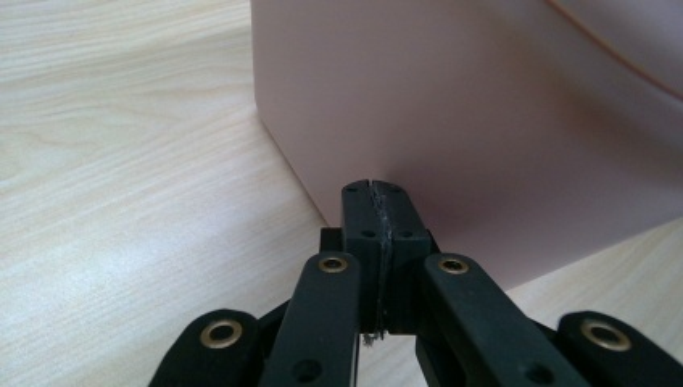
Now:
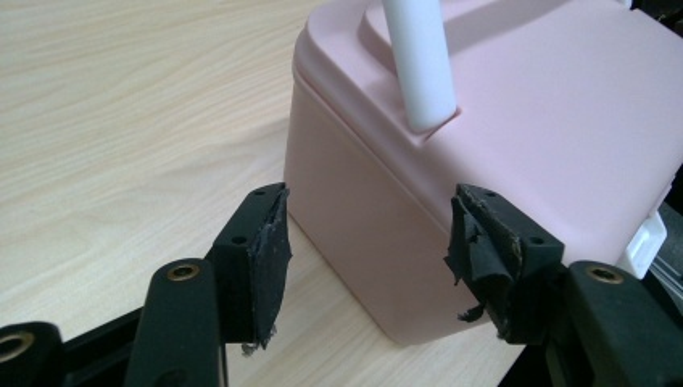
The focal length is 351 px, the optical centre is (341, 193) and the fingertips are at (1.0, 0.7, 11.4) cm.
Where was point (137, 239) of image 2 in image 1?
[88, 170]
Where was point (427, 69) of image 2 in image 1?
out of view
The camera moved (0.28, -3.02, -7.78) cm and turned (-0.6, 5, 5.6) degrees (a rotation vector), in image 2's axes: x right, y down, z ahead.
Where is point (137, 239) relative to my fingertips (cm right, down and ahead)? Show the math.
Match in image 1: (88, 170)
Lens distortion: small
With the camera's turn undone = (88, 170) rotated by (0.6, -5, -5.6) degrees = (37, 193)
Parallax in x = 37 - 137 = -100 px
Pixels from centre = 37 - 341 = -304 px
Depth = (focal length × move right - pixels from centre × move ahead) / parallax = (351 × 0.28 - (-304) × (-7.78)) / (-100) = (98.28 - 2365.12) / (-100) = -2266.84 / (-100) = 22.7 cm
Right of the camera = (x - centre x) × depth / focal length = (137 - 341) × 22.7 / 351 = -13.2 cm
Down from the camera = (y - centre y) × depth / focal length = (239 - 193) × 22.7 / 351 = 3.0 cm
From the fingertips = (right, down, depth) - fingertips = (-13.2, 3.0, 22.7) - (1.0, 0.7, 11.4) = (-14.2, 2.3, 11.3) cm
Would the fingertips close on that exact spot? no
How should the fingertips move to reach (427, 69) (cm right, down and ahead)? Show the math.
Match in image 1: out of view, so can't triangulate
Estimated depth ≈ 11.7 cm
Right of the camera = (x - centre x) × depth / focal length = (427 - 341) × 11.7 / 351 = 2.9 cm
Down from the camera = (y - centre y) × depth / focal length = (69 - 193) × 11.7 / 351 = -4.1 cm
From the fingertips = (right, down, depth) - fingertips = (2.9, -4.1, 11.7) - (1.0, 0.7, 11.4) = (1.9, -4.8, 0.3) cm
Would the fingertips close on that exact spot? no
